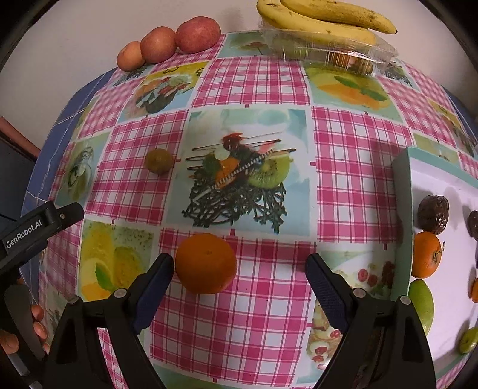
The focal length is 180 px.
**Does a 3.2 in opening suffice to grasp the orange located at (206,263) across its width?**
Yes

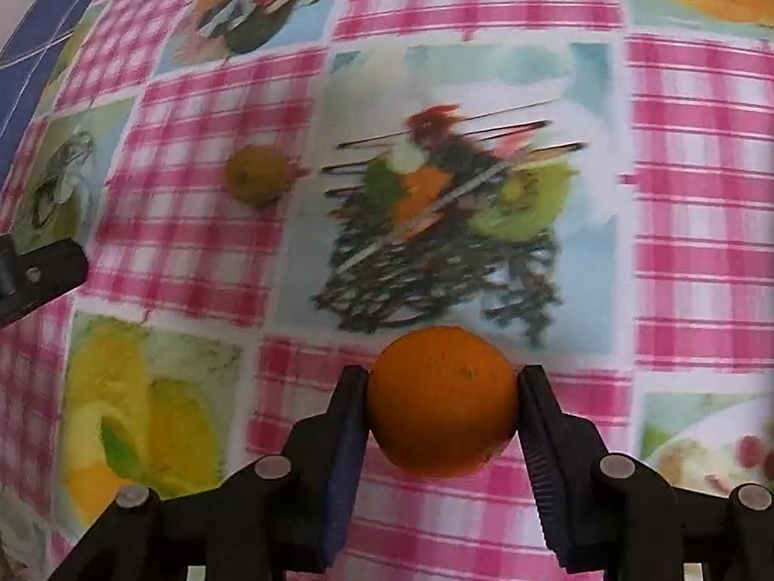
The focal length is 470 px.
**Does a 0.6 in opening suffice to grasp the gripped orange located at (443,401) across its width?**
No

